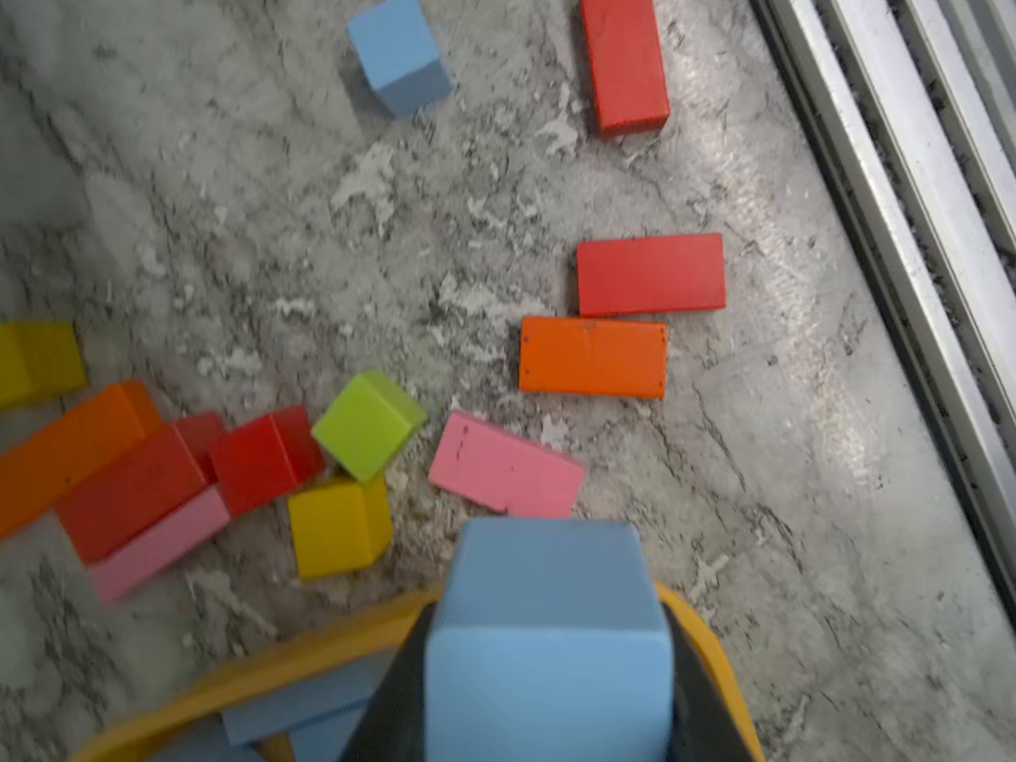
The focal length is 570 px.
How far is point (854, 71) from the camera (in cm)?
25.0
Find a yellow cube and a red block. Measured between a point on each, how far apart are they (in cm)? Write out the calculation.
Yellow cube: at (336, 514), depth ~ 22.0 cm
Red block: at (159, 474), depth ~ 22.1 cm
Difference in the image plane ~ 7.0 cm
Depth difference = 22.1 - 22.0 = 0.1 cm
Total distance = sqrt(difference in the image plane**2 + depth difference**2) = sqrt(7.0**2 + 0.1**2) = 7.0 cm
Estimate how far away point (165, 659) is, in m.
0.25
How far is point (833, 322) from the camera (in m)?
0.24
